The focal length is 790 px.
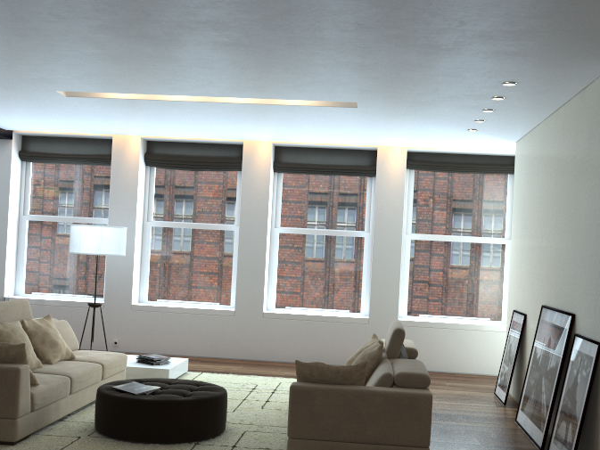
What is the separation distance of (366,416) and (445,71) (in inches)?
108

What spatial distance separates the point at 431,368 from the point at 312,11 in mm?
6785

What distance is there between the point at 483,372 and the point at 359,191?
3.01 m

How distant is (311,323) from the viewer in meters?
10.7

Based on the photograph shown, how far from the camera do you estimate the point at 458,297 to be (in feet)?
35.8

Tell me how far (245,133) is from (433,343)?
12.3 ft

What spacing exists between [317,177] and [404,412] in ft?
20.0

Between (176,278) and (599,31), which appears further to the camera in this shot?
(176,278)

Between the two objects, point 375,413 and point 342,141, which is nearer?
point 375,413

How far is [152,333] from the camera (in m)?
10.9

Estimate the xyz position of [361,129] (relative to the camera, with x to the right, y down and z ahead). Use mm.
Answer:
(722, -1117, 9296)

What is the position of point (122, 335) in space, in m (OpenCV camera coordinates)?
(-2.46, 1.54, 10.98)

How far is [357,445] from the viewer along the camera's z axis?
546 cm

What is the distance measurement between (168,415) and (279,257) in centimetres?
536

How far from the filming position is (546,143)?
7.89 metres

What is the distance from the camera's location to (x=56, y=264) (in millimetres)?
11454

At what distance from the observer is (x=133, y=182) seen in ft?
36.3

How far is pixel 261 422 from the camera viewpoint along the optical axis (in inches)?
269

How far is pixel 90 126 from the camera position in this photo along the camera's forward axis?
33.5 feet

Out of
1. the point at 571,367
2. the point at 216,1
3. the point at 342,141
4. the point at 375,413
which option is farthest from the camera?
the point at 342,141

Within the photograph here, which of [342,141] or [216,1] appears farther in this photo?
[342,141]

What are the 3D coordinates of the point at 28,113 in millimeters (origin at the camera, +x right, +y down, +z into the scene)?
(-3220, -1317, 9476)

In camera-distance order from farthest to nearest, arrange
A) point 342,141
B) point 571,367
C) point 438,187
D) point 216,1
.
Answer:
point 438,187, point 342,141, point 571,367, point 216,1
